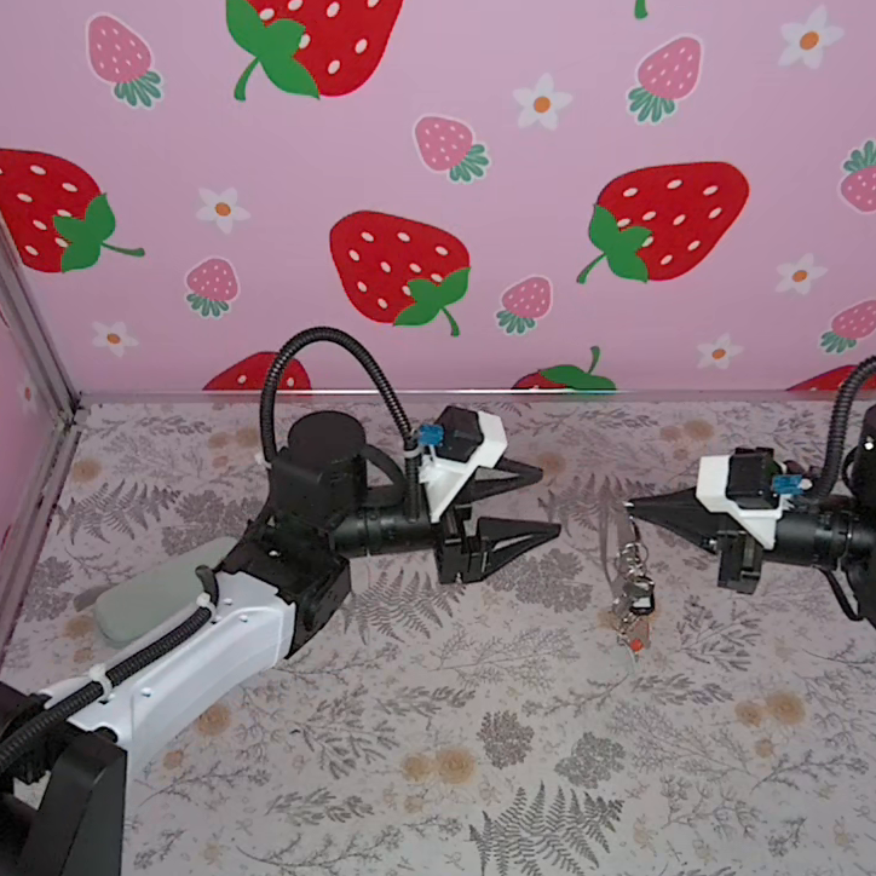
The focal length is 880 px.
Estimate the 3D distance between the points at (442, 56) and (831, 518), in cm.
61.9
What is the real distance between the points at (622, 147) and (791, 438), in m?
0.465
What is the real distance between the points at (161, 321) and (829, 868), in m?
1.009
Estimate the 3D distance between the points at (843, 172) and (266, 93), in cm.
66.3
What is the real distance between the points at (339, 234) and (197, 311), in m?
0.229
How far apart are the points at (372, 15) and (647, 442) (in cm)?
62.2
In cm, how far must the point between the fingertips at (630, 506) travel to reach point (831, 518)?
14.5
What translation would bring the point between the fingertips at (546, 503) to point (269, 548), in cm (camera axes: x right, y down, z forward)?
-21.8, 3.2, -7.7
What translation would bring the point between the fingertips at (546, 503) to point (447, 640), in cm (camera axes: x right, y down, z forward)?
-8.1, 16.2, 26.1
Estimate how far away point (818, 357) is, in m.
1.236
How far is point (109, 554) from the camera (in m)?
1.074
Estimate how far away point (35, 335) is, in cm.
116.5
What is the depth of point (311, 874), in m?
0.845
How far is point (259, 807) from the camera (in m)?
0.886
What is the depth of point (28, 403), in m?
1.207
